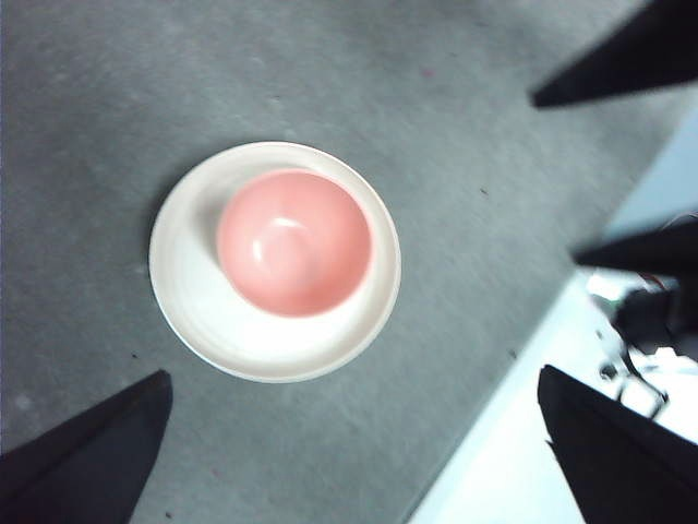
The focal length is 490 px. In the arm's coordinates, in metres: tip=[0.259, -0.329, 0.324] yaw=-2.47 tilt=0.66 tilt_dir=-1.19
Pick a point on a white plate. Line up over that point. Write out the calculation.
White plate: at (253, 344)
Spot straight below the gripper: (278, 393)
Gap right in the picture ~ -0.023 m
Gap up in the picture ~ 0.040 m
Picture right, in the arm's axes = (cos(yaw), sin(yaw)) = (cos(-2.47), sin(-2.47)) = (-0.783, -0.622)
Picture up, in the arm's axes = (-sin(yaw), cos(yaw)) = (0.622, -0.783)
Move = gap right * picture right + gap up * picture up = -0.023 * (-0.783, -0.622) + 0.040 * (0.622, -0.783) = (0.043, -0.017) m
Target = tip + move = (0.259, -0.329) + (0.043, -0.017) = (0.302, -0.346) m
Distance to move = sqrt(0.043**2 + (-0.017)**2) = 0.046 m
Already lined up (within 0.02 m)? 0.046 >= 0.02, so no
